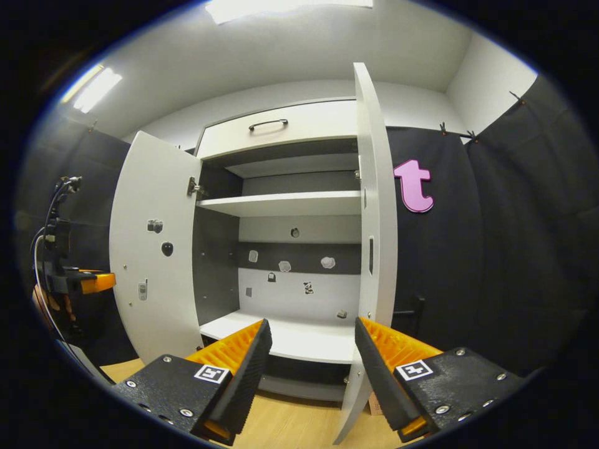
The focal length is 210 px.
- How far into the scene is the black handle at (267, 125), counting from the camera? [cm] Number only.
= 47.9
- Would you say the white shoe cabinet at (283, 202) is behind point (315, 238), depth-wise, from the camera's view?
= No.
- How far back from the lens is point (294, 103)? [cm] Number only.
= 48.0
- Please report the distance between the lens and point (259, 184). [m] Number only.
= 0.746
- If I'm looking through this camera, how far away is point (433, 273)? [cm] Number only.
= 68.6
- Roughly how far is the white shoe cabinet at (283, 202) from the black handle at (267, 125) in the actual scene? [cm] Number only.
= 25.3
